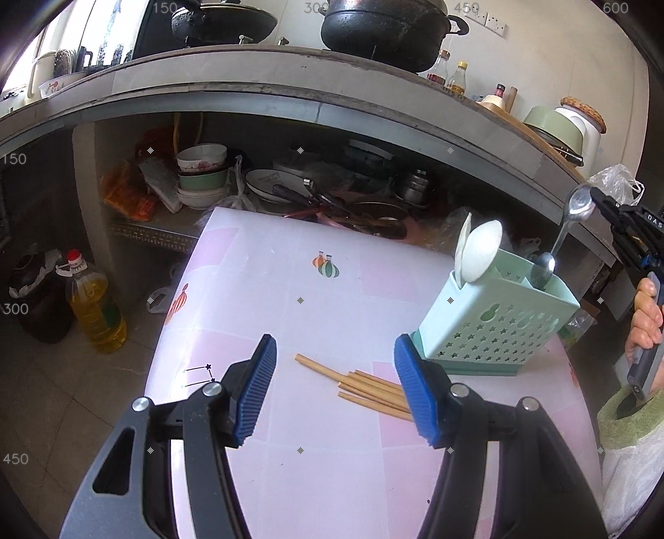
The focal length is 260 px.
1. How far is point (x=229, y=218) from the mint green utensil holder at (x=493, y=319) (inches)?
16.0
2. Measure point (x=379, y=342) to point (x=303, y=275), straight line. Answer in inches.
5.2
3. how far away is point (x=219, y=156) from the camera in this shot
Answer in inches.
22.5
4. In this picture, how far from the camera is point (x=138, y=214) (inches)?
20.5
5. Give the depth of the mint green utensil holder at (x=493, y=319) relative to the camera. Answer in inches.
8.2
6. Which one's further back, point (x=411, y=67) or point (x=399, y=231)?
point (x=399, y=231)
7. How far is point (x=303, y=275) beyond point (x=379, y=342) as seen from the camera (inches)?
2.1
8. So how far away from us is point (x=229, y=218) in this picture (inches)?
15.6
